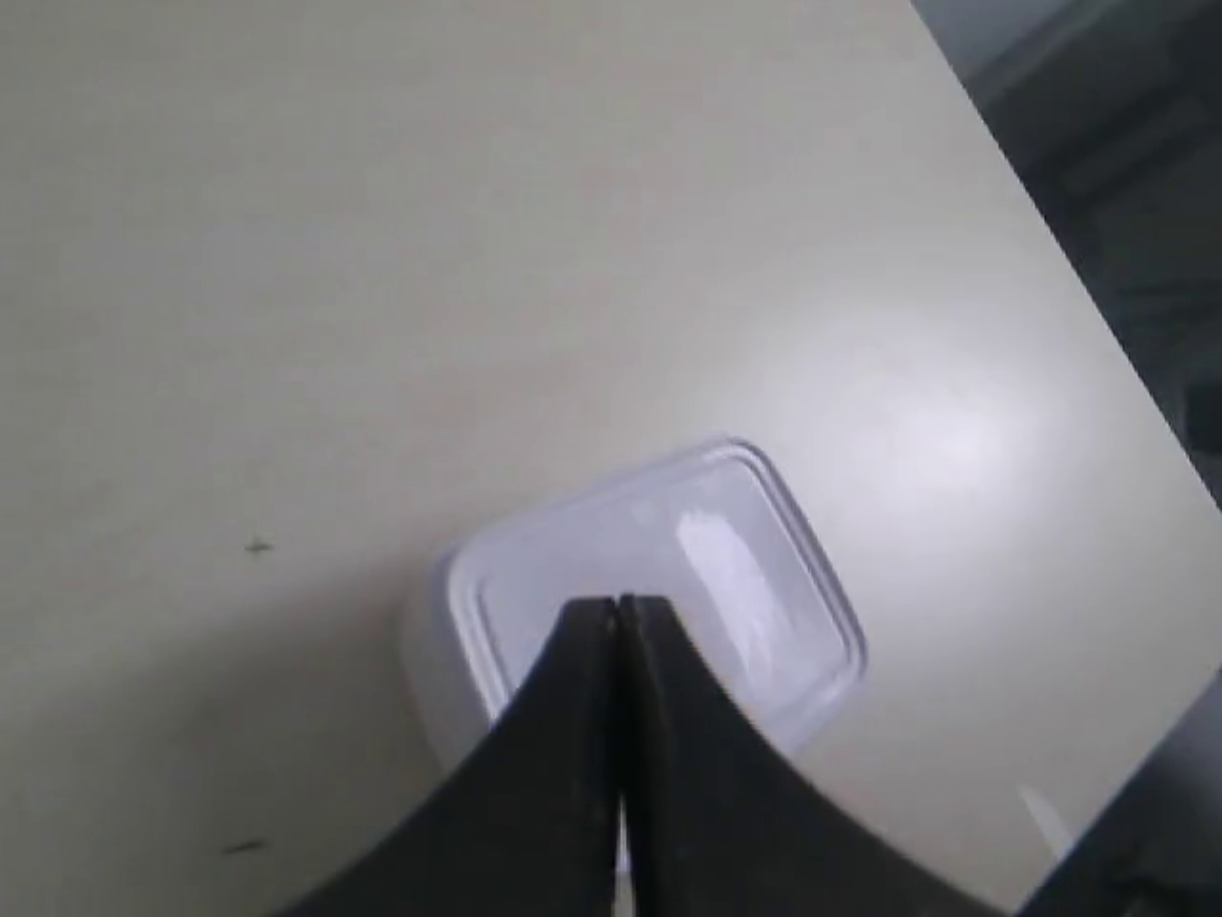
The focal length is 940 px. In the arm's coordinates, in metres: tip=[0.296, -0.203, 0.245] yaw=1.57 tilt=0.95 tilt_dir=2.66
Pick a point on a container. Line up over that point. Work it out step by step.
Container: at (745, 554)
Going straight down, the gripper lands at: (185, 793)
Offset right in the image ≈ 0.197 m
Offset up in the image ≈ 0.100 m
Image right, in the arm's axes = (cos(yaw), sin(yaw)) = (cos(1.57), sin(1.57)) = (0.001, 1.000)
Image up, in the arm's axes = (-sin(yaw), cos(yaw)) = (-1.000, 0.001)
Move = offset right × image right + offset up × image up = 0.197 × (0.001, 1.000) + 0.100 × (-1.000, 0.001) = (-0.100, 0.197) m
New position = tip + move = (0.296, -0.203) + (-0.100, 0.197) = (0.196, -0.006) m
Distance to move = √((-0.100)² + 0.197²) = 0.221 m
Lined up to begin with (within 0.02 m)? 0.221 ≥ 0.02, so no
